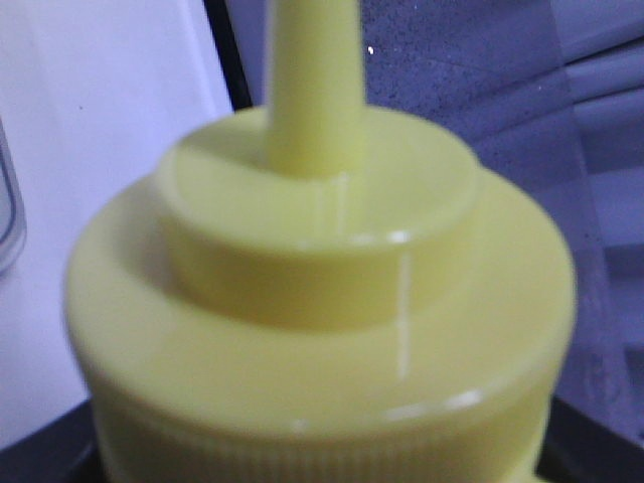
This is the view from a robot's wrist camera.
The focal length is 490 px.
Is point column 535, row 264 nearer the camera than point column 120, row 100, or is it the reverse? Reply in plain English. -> Point column 535, row 264 is nearer the lens.
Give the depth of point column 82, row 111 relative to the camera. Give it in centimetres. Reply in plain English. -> Roughly 24.9cm.
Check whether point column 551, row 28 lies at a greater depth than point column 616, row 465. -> yes
